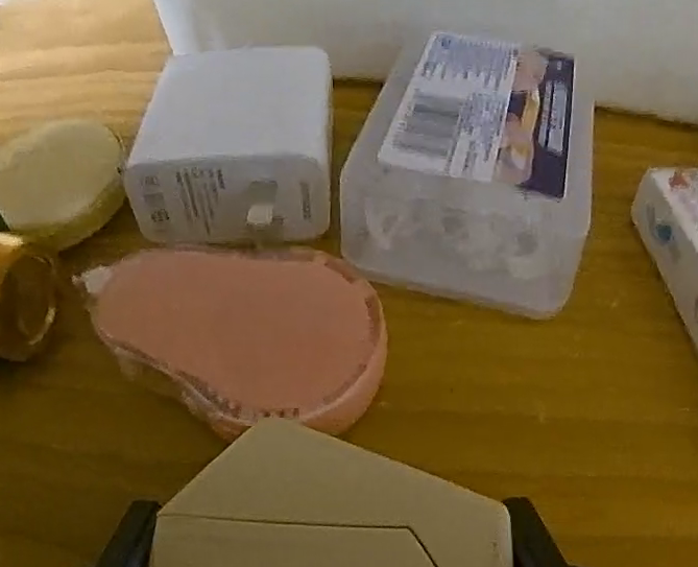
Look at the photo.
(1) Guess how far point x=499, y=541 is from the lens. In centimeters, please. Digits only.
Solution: 9.5
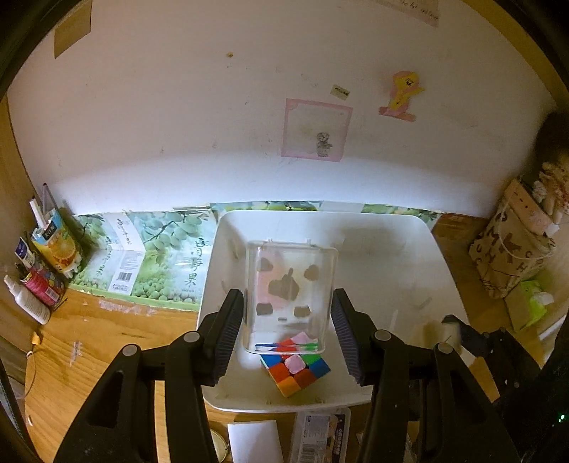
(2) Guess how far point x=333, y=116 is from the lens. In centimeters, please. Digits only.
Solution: 20.5
